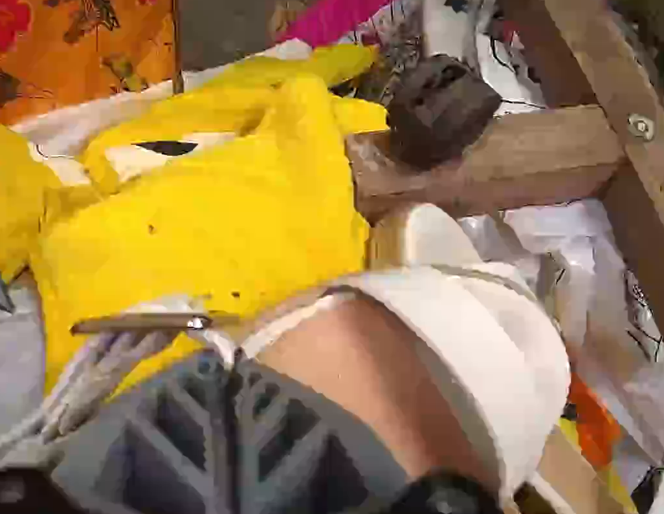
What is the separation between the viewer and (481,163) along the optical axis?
319 mm

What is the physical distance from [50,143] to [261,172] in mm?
115

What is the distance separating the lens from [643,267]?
33.7 centimetres

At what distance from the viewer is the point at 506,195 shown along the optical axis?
33.7 centimetres

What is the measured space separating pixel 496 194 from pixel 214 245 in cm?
15.9

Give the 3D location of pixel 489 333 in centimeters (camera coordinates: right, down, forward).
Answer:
(5.0, 2.4, 20.8)

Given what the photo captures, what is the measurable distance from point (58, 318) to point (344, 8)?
2.429 ft

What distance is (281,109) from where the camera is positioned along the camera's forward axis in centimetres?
33.9

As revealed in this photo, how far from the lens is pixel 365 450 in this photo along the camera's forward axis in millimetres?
94

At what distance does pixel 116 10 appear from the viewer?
326 millimetres

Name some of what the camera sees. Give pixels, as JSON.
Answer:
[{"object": "small metal buckle", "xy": [142, 325]}]

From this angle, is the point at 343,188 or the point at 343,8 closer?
the point at 343,188

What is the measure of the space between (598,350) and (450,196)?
138 mm

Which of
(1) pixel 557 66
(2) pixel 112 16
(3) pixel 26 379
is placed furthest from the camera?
(1) pixel 557 66

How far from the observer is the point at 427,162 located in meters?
0.304

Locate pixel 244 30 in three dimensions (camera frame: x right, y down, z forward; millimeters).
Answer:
(-239, -657, 1755)

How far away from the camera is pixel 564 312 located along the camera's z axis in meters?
0.358

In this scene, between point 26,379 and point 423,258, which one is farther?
point 423,258
